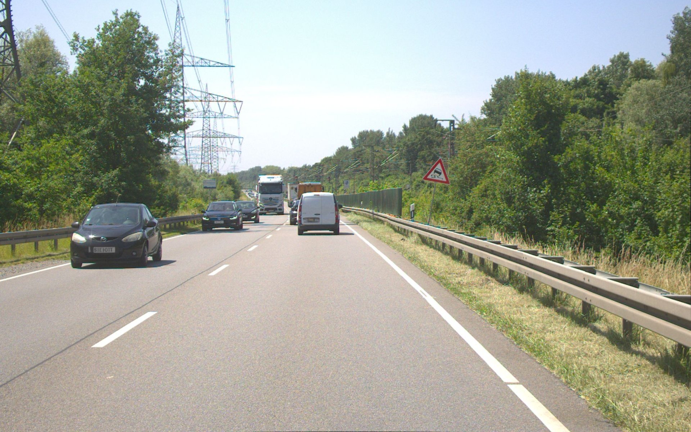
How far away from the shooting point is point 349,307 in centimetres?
1652

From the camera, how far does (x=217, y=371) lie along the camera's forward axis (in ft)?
34.7

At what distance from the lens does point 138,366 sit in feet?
36.1

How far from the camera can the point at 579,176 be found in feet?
133

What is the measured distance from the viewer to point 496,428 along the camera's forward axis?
7.99 m

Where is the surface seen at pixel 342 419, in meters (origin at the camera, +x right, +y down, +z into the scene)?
(-0.01, 1.38, 8.25)

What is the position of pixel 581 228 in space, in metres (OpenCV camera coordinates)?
(6.42, 0.45, 33.30)

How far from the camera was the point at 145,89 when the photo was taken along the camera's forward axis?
58.5 meters

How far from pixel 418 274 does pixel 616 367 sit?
501 inches

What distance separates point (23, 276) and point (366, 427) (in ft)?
57.2

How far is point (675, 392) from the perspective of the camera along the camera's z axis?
9.07 meters

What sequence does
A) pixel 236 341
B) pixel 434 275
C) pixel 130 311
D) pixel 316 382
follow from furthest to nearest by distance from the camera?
pixel 434 275 > pixel 130 311 > pixel 236 341 > pixel 316 382

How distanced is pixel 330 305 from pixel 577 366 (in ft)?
21.7

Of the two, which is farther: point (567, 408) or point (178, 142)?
point (178, 142)

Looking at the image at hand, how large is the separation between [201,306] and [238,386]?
7303mm

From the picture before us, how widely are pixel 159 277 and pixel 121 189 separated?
3414cm

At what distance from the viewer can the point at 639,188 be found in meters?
37.0

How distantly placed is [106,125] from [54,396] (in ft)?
163

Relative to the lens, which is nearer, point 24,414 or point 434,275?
point 24,414

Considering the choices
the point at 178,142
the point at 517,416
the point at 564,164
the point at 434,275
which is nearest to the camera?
the point at 517,416

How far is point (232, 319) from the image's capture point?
49.3 feet

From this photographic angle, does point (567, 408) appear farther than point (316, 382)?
No

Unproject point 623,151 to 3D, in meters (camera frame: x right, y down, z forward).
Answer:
(8.50, -1.82, 37.42)
